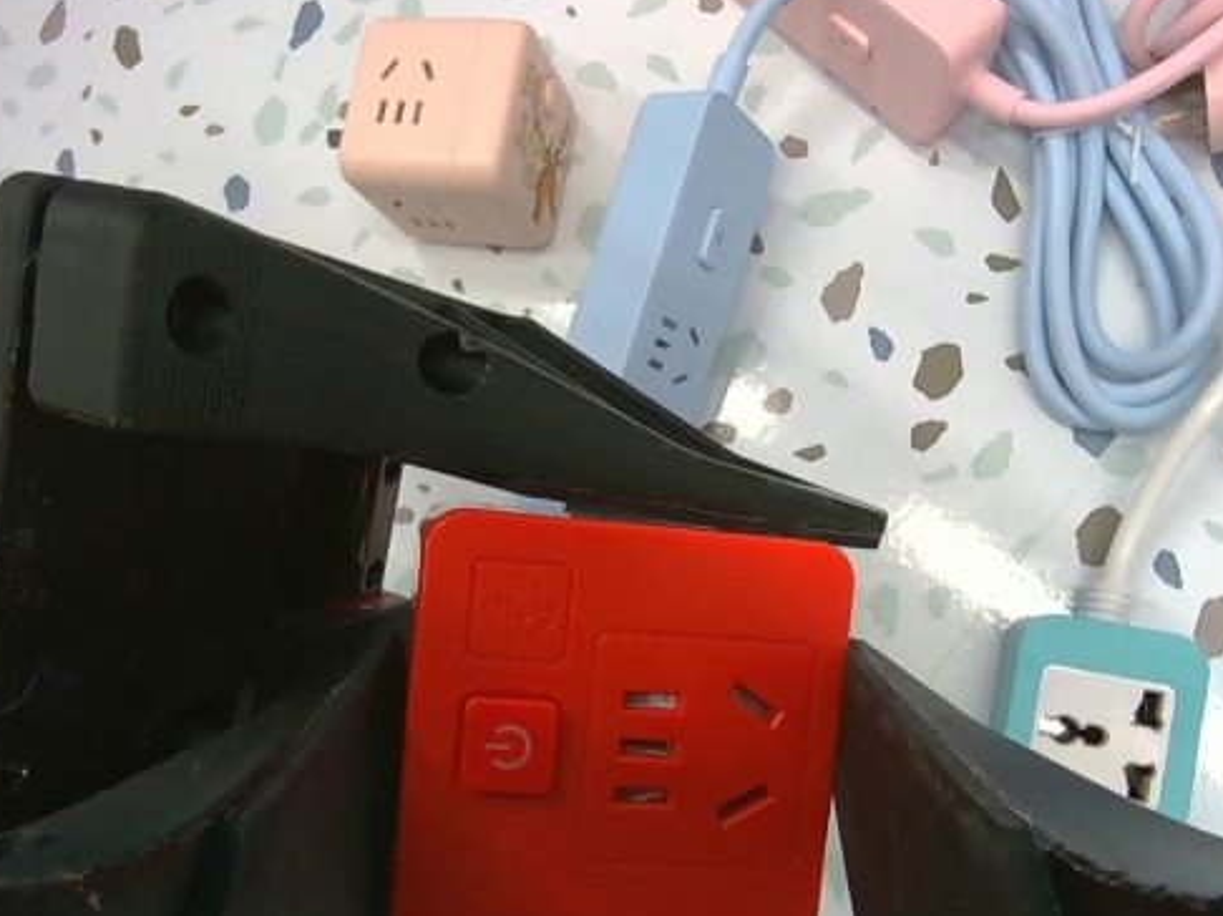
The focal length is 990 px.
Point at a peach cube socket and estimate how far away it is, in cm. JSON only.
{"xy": [456, 132], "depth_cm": 30.2}
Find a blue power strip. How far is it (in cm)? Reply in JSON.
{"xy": [675, 252], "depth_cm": 28.5}
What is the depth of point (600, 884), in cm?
12.8
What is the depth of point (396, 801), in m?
0.135
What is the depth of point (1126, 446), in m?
0.299
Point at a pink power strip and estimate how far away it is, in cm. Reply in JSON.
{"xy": [884, 13], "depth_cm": 28.7}
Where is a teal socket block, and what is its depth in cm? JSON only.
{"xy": [1103, 718], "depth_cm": 26.4}
